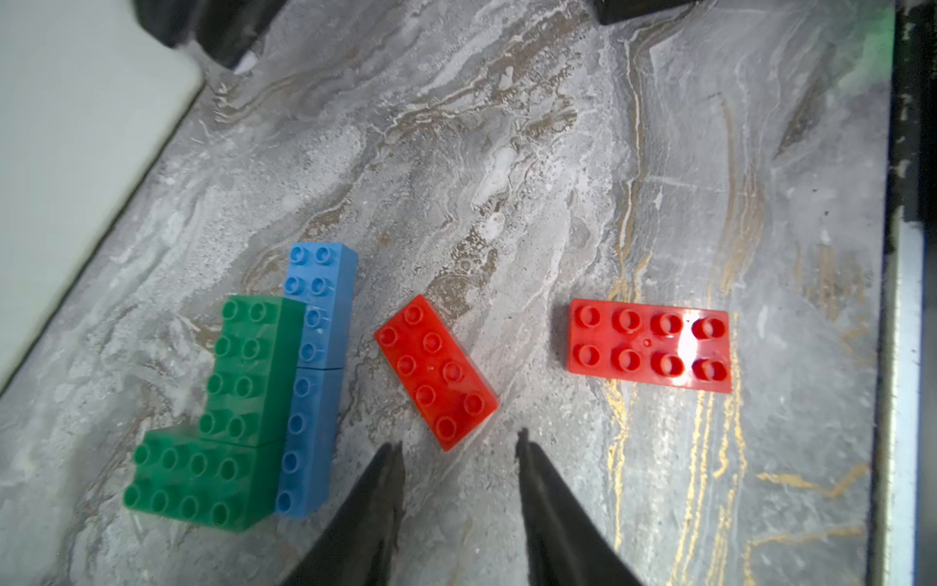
Horizontal move in the image needed to bring the green brick @ 249,387 to the scattered lego @ 655,345: right.
The blue brick @ 323,263 is the target; the vertical direction the green brick @ 249,387 needs to travel in the image is up.
Which way the blue brick @ 323,263 moves to reach the scattered lego @ 655,345, left or right in the image: right.
